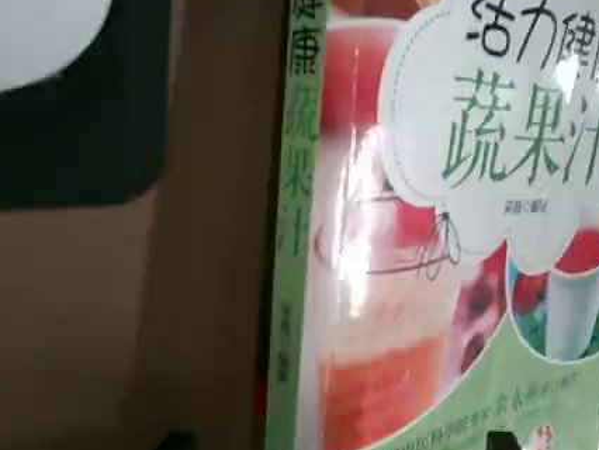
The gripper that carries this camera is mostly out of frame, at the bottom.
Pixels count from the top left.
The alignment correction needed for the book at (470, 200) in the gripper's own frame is 3.6 centimetres right and 6.9 centimetres up.
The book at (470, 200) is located 7.8 centimetres from the end effector's fingertips.
